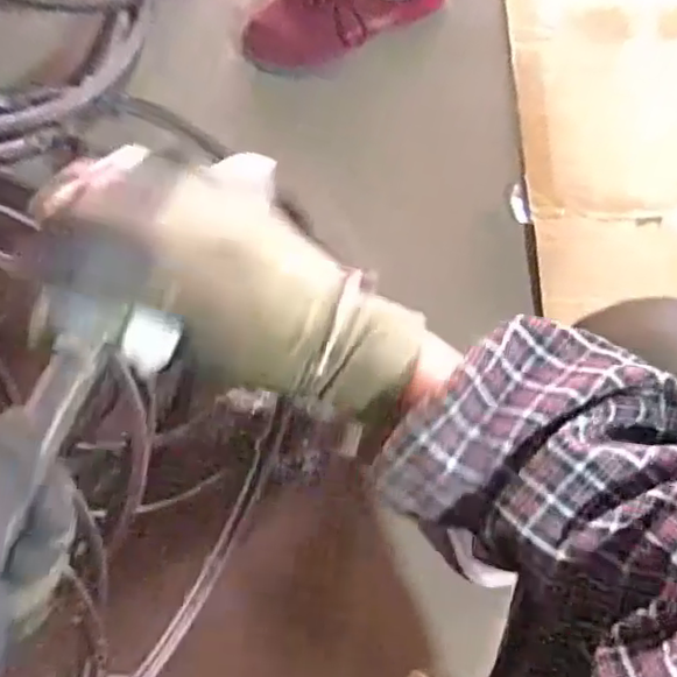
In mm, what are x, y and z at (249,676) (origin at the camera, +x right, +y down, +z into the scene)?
(-92, 362, 767)

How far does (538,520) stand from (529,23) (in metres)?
0.85

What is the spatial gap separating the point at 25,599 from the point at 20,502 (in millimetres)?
39

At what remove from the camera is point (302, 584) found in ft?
2.58

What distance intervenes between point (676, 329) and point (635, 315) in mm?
24

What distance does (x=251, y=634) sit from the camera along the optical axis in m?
0.78

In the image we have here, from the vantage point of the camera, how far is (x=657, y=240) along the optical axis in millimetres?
885

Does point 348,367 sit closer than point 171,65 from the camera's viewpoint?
Yes

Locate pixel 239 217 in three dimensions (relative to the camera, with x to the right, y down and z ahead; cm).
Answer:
(-4.0, -4.9, 34.1)

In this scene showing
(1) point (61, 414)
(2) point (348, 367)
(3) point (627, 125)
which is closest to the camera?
(1) point (61, 414)

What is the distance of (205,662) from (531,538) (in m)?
0.59

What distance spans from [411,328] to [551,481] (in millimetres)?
103

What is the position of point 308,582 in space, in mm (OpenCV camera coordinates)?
(-30, 267, 787)

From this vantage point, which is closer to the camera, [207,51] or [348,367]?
[348,367]

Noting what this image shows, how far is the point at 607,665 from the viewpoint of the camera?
0.955 feet

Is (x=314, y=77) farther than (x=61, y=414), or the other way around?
(x=314, y=77)

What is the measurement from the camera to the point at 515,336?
1.159 ft

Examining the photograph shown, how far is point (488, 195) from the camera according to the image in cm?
95.3

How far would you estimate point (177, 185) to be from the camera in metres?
0.34

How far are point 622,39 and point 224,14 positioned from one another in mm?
494

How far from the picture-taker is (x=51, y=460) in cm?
31.6

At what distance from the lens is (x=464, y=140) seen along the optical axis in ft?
3.17

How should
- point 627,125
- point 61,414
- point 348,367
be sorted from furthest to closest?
point 627,125
point 348,367
point 61,414
